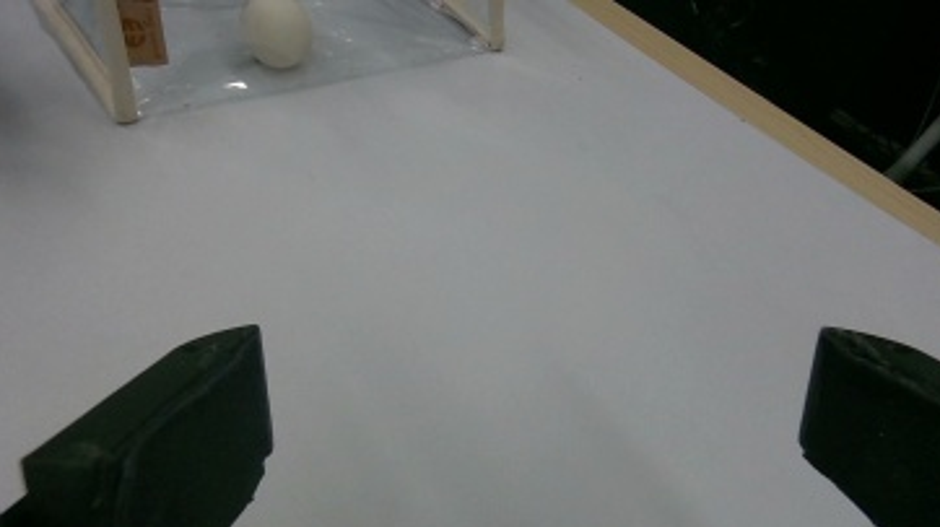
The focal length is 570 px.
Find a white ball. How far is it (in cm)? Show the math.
Location: (276, 32)
Edge pixels: (242, 35), (310, 35)
Size in pixels = 310 − 242 = 68 px
Physical size ≈ 3.7 cm
Distance = focal length × physical size / size in pixels = 570 × 3.7 / 68 = 31.0 cm
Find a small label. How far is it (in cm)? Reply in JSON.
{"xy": [141, 42], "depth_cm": 26.3}
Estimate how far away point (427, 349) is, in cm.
22.6
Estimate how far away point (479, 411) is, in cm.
21.2
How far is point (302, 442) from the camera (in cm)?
19.2
